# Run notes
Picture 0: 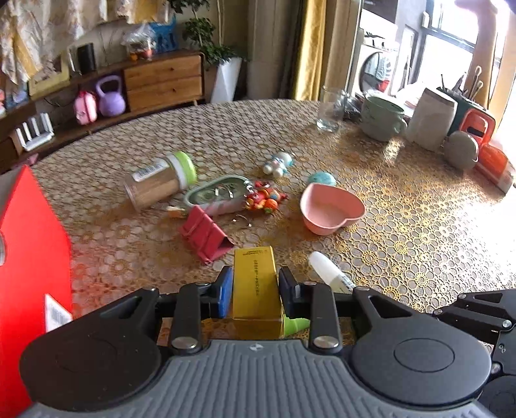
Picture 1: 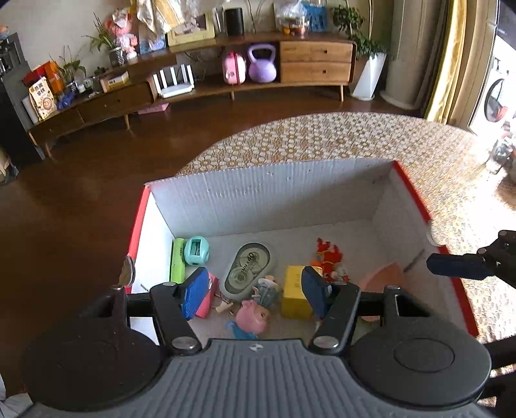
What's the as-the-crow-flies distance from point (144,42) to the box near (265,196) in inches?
67.4 inches

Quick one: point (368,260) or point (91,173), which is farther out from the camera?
point (91,173)

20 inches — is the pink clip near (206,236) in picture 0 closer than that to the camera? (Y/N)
Y

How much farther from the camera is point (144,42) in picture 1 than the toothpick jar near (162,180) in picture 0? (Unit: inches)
39.0 inches

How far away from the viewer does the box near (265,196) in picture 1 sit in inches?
10.6 inches

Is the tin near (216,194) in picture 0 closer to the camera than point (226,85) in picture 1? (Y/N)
Y

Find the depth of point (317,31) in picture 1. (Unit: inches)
53.6 inches

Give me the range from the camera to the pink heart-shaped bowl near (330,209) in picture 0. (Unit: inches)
10.5 inches

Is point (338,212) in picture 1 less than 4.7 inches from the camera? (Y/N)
N

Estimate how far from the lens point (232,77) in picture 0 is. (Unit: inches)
60.0 inches

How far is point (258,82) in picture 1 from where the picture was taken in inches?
55.8 inches

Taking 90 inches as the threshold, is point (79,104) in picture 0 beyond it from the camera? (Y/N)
N

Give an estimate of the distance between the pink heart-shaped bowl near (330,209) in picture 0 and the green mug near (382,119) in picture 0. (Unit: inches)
10.2 inches

